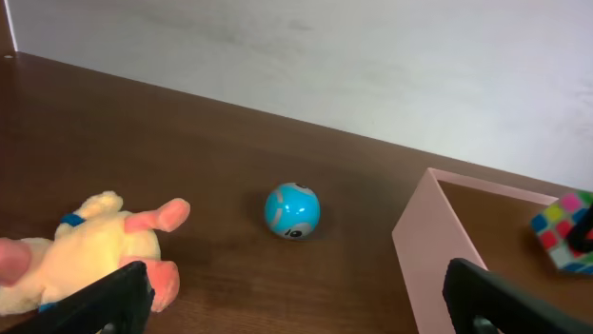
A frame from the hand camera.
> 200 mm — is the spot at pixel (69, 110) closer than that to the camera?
no
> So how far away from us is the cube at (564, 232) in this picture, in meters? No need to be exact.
About 0.29 m from the camera.
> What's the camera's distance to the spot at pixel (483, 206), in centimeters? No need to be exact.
Around 33 cm.
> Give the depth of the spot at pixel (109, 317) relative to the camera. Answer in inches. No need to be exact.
About 3 in from the camera.
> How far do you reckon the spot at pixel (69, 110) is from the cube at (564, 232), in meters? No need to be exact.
Roughly 0.63 m.
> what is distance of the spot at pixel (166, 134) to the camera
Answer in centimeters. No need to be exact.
Roughly 46 cm from the viewpoint.
